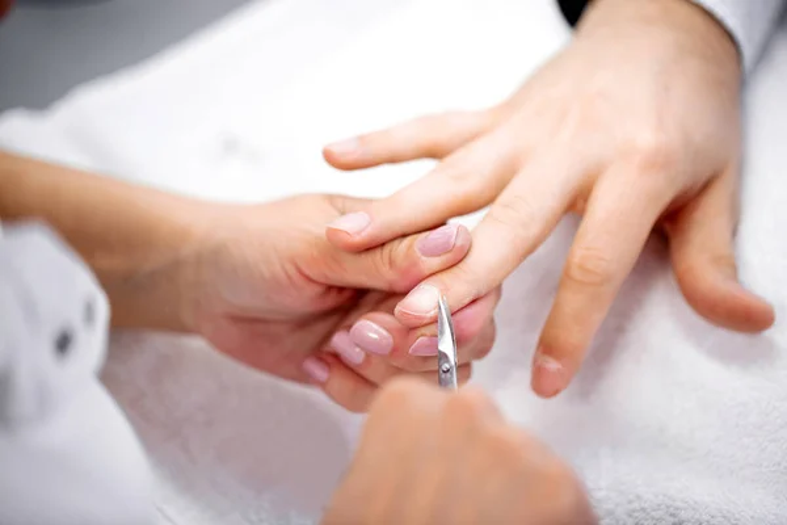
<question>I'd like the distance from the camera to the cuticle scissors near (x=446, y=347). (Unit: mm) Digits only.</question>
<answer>345</answer>
